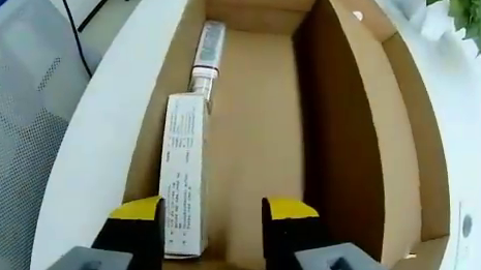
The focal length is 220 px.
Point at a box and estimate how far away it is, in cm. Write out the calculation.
Position in the image: (183, 158)
Opposite edges: (159, 175), (204, 175)
Apparent span = 204 - 159 = 45 px
Actual span ~ 2.9 cm
Distance from the camera = focal length * actual span / apparent span = 220 * 2.9 / 45 = 14.2 cm
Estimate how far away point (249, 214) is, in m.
0.171
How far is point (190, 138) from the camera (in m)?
0.149
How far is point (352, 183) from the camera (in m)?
0.129
